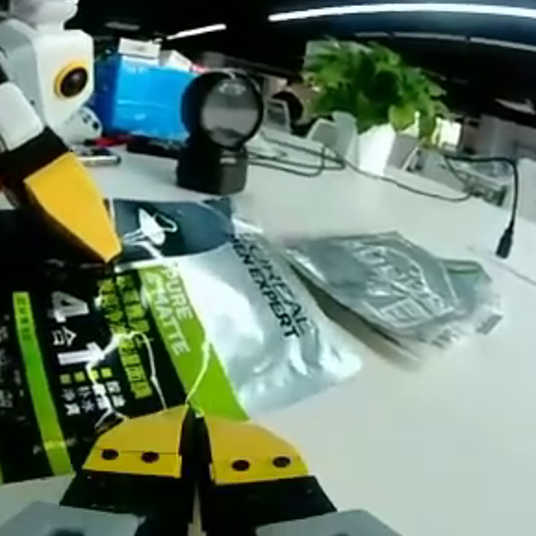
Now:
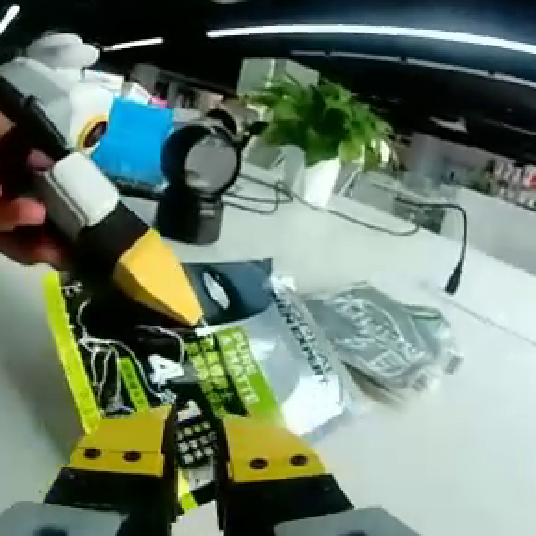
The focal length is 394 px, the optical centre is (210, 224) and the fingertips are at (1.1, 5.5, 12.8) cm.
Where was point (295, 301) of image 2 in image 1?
[261, 243]
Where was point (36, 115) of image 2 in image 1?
out of view
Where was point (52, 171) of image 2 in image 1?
out of view
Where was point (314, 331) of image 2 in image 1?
[283, 274]
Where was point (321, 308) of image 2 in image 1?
[335, 253]
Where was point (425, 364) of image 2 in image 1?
[454, 319]
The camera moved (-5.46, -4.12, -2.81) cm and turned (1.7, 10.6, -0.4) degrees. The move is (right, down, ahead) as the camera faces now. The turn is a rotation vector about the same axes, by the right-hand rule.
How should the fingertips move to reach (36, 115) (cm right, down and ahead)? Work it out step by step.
Same point in image 1: out of view, so can't triangulate
Depth ≈ 17.7 cm
Right of the camera ≈ -8.7 cm
Down from the camera ≈ -5.4 cm
From the fingertips = (right, down, depth) - fingertips = (-8.7, -5.4, 17.7) - (1.1, 5.5, 12.8) = (-9.8, -10.9, 4.9) cm
Would the fingertips close on that exact spot? no
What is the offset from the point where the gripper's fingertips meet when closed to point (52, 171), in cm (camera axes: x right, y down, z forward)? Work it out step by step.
Same point in image 1: out of view, so can't triangulate
Depth ≈ 16.4 cm
Right of the camera ≈ -7.0 cm
Down from the camera ≈ -2.3 cm
From the fingertips = (right, down, depth) - fingertips = (-7.0, -2.3, 16.4) - (1.1, 5.5, 12.8) = (-8.1, -7.8, 3.6) cm
Would the fingertips close on that exact spot? no
